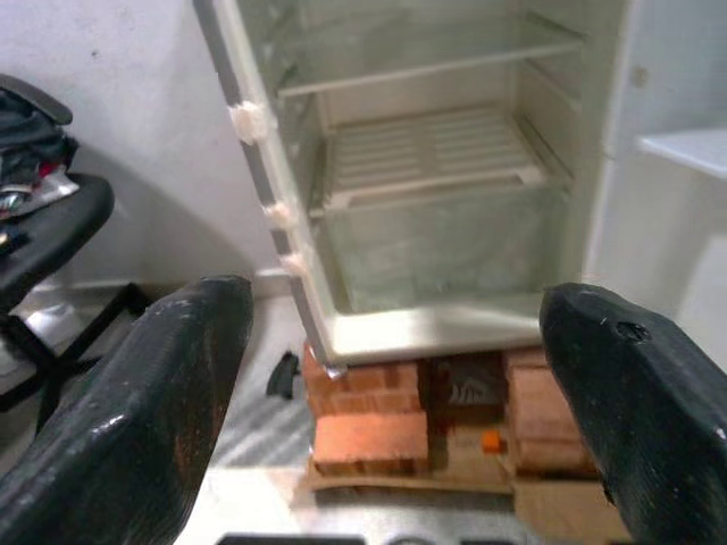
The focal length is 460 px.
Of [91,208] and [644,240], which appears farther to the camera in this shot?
[91,208]

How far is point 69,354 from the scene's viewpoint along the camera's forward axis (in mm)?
1066

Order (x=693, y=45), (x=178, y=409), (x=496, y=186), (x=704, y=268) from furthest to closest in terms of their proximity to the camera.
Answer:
1. (x=496, y=186)
2. (x=704, y=268)
3. (x=693, y=45)
4. (x=178, y=409)

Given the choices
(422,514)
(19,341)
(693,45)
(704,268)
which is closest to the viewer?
(693,45)

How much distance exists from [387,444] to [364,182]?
44.7cm

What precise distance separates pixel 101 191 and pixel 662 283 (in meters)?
0.926

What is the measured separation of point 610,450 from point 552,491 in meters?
0.723

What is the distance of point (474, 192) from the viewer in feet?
2.141

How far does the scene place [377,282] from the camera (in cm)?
77.6

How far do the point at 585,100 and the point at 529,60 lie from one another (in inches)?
8.78

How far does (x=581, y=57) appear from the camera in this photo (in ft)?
1.829

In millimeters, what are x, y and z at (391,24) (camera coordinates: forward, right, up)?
(765, 44, 415)

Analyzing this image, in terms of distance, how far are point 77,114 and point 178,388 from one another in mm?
1143

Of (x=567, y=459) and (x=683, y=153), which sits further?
(x=567, y=459)

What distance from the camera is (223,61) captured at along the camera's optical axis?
467mm

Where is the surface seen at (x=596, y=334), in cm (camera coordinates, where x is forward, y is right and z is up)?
(7.8, 3.9, -1.0)

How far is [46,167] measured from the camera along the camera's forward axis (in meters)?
0.843

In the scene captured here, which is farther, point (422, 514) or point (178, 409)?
point (422, 514)

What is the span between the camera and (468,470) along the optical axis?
79.8 centimetres

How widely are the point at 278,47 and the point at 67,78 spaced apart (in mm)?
613

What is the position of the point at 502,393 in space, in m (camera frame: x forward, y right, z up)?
(0.893, 0.266, -0.233)

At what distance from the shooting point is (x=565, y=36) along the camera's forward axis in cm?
59.7

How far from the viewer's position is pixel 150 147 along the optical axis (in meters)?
1.009
